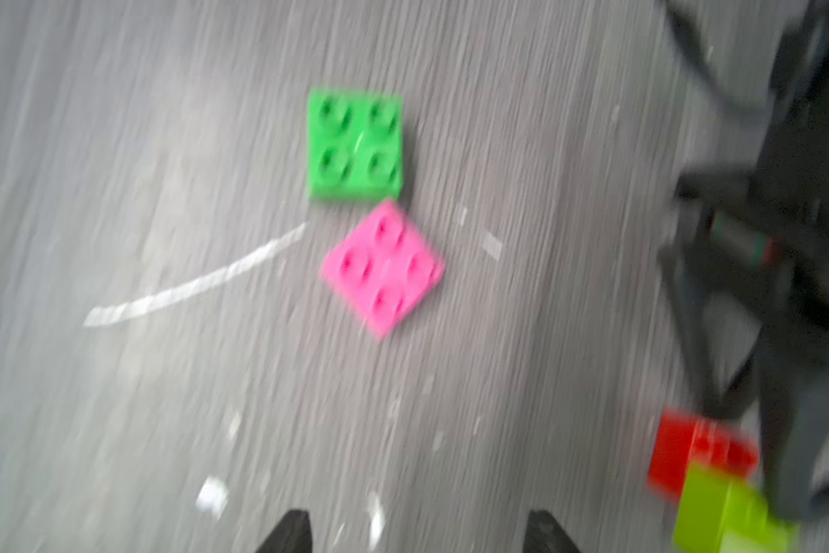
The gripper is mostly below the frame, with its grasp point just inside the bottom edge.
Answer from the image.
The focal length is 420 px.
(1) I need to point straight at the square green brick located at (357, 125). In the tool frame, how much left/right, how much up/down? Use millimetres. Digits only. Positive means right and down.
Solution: [-27, -72]
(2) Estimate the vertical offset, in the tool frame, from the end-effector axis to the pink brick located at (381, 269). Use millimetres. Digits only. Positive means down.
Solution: -30
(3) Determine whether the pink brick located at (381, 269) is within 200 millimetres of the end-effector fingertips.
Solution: yep
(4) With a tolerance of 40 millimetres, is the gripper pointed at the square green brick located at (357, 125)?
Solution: nope
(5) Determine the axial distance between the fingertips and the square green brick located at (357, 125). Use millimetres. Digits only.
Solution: 88
